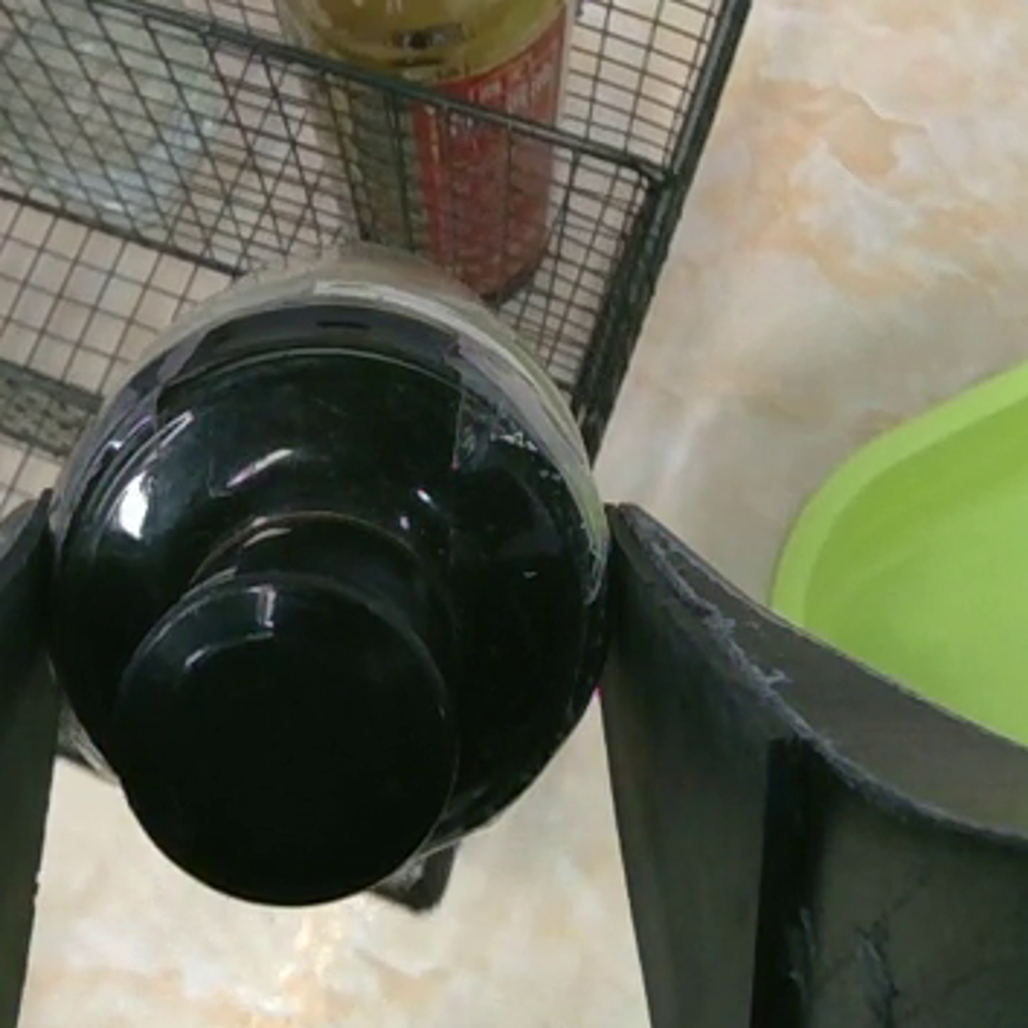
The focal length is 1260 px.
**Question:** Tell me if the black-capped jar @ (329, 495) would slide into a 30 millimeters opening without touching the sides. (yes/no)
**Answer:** No.

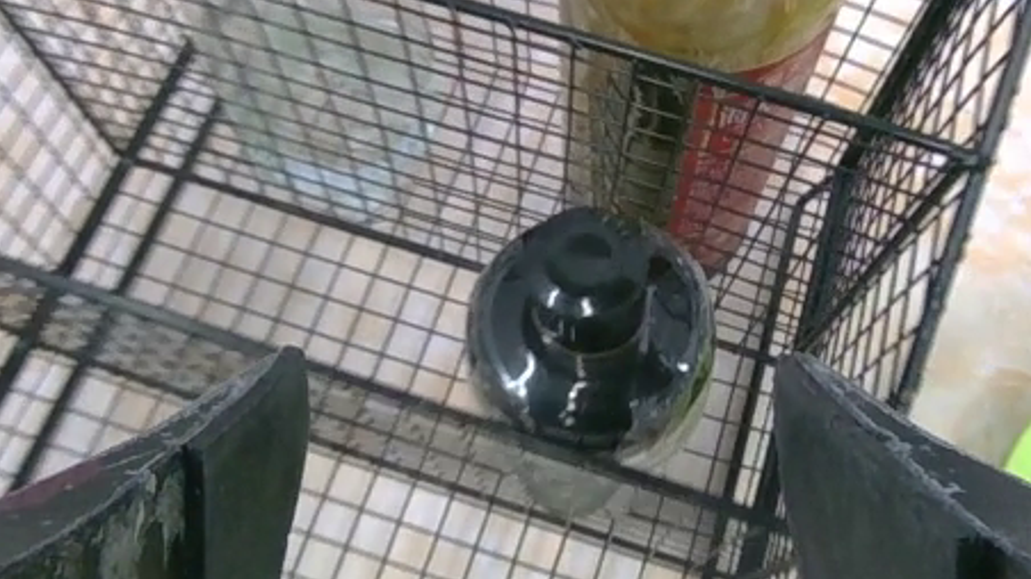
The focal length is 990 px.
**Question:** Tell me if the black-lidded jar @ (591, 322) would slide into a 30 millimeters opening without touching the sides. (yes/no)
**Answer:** No.

